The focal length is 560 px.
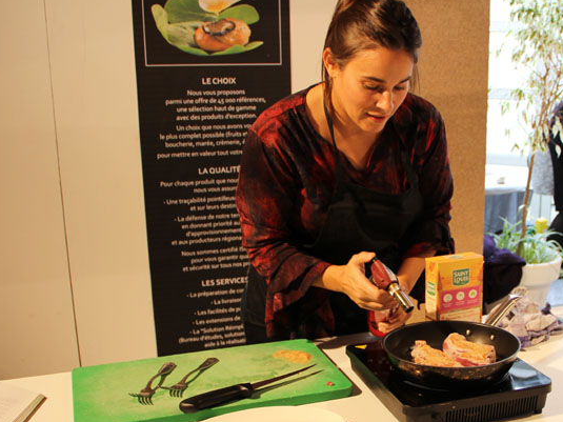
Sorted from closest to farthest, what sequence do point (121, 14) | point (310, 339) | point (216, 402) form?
point (216, 402)
point (310, 339)
point (121, 14)

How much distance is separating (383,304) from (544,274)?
8.77 feet

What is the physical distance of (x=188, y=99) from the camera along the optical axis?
2.39 m

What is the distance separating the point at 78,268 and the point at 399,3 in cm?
171

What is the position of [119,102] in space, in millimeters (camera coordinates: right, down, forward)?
(-678, -453, 2323)

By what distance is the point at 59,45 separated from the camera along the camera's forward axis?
7.29 ft

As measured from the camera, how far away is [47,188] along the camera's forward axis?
2.31 m

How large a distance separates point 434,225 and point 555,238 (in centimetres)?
379

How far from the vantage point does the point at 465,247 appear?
9.42 feet

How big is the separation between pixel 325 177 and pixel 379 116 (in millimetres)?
232

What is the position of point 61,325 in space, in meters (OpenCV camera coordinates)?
(-0.95, 0.49, 2.40)

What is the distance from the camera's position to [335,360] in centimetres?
139

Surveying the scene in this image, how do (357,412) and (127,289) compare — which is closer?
(357,412)

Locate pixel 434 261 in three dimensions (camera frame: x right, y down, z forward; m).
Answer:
(0.35, 0.11, 1.27)

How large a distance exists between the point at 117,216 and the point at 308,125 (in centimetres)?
120

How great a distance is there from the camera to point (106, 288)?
2.42 m

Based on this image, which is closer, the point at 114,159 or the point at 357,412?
the point at 357,412

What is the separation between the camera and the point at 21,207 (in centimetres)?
230

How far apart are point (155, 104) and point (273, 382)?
1.49 meters

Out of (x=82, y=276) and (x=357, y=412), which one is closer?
(x=357, y=412)

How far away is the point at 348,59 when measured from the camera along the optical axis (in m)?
1.38

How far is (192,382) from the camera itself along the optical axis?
124cm

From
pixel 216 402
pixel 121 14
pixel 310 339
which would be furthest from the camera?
pixel 121 14
